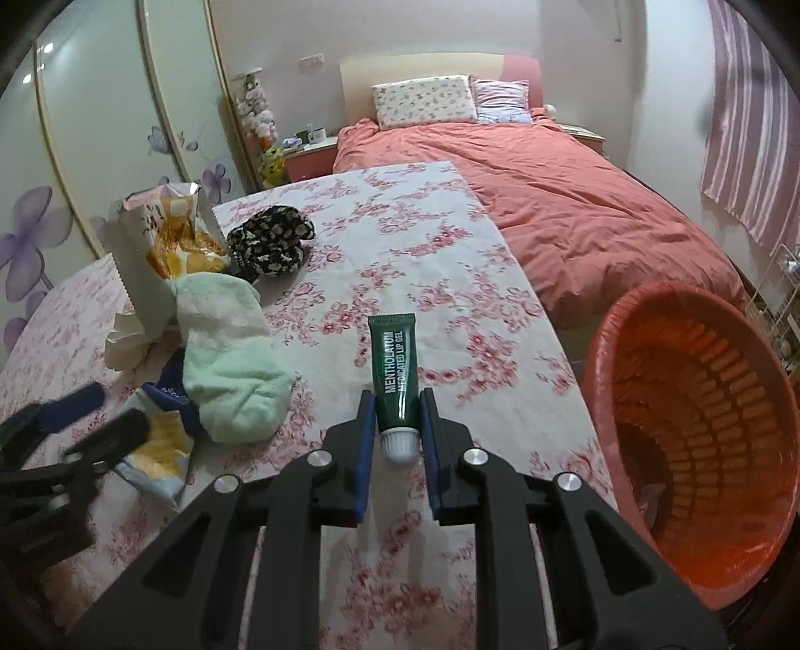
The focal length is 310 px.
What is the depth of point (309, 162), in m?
1.829
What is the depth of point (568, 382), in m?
0.149
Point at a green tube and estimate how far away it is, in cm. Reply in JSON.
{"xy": [393, 341], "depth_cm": 14.3}
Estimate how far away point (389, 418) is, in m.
0.116
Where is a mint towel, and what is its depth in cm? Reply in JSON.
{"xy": [237, 380], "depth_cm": 14.6}
